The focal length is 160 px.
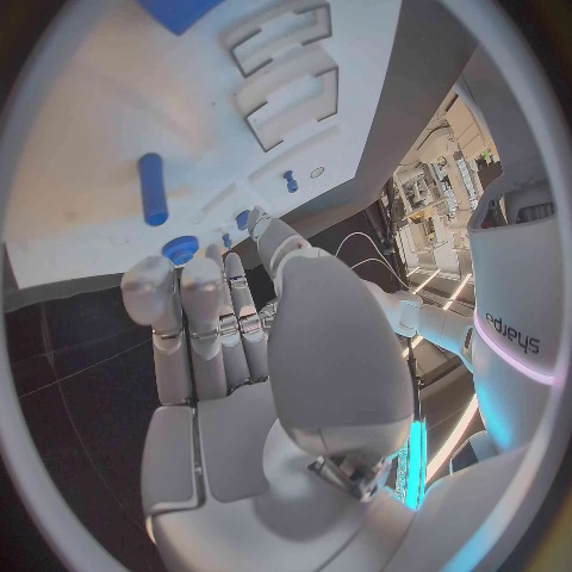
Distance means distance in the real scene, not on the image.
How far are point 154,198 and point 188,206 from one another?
0.098 meters

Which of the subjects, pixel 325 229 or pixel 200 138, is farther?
pixel 325 229

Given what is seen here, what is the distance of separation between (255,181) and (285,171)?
1.51 inches

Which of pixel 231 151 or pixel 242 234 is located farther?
pixel 242 234

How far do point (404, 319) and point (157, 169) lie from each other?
58.2 centimetres

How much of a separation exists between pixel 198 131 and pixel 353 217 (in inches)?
29.05

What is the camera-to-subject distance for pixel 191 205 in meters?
0.163

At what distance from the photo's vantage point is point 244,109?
0.256 ft

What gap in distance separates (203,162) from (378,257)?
768mm

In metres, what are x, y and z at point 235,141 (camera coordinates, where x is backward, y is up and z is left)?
(-0.113, 0.098, 0.038)

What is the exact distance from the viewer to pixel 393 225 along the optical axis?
23.45 inches

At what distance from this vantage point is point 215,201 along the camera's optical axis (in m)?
0.181

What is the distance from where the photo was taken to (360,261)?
687 millimetres

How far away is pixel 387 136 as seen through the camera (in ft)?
0.578

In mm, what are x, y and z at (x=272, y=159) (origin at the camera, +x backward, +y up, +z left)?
(-152, 108, 8)

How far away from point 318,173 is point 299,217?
177 mm

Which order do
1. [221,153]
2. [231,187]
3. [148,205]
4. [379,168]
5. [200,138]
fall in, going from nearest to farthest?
[148,205]
[200,138]
[221,153]
[231,187]
[379,168]

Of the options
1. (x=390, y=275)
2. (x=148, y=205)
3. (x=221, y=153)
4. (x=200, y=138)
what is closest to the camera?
(x=148, y=205)

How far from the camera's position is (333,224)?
2.184 feet

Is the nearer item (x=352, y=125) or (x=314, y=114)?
(x=314, y=114)

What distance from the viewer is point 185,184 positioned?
0.421ft

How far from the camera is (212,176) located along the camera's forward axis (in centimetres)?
14.0

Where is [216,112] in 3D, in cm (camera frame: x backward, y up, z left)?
(-8.1, 9.5, 4.4)
